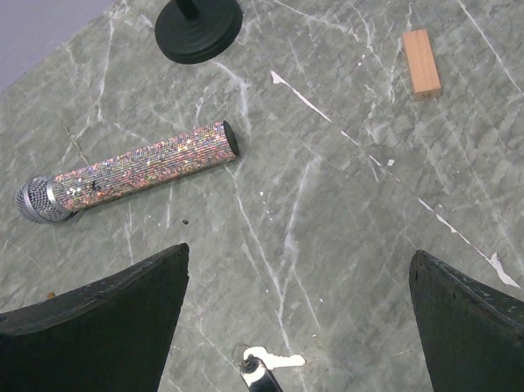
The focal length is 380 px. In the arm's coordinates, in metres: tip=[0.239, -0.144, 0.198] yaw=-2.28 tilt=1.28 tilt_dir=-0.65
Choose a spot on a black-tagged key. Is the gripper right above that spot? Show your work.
Black-tagged key: at (260, 384)
Spot straight below the gripper: (349, 314)
Error right in the image ≈ -0.076 m
Error up in the image ≈ -0.056 m
Image right, in the arm's axes = (cos(yaw), sin(yaw)) = (cos(-2.28), sin(-2.28)) = (-0.651, -0.759)
Image up, in the arm's axes = (-sin(yaw), cos(yaw)) = (0.759, -0.651)
Move = error right × image right + error up × image up = -0.076 × (-0.651, -0.759) + (-0.056) × (0.759, -0.651) = (0.007, 0.094) m
Target = tip + move = (0.239, -0.144) + (0.007, 0.094) = (0.246, -0.050) m
Length of the move = √(0.007² + 0.094²) = 0.094 m
Lined up (within 0.02 m)? 0.094 ≥ 0.02, so no
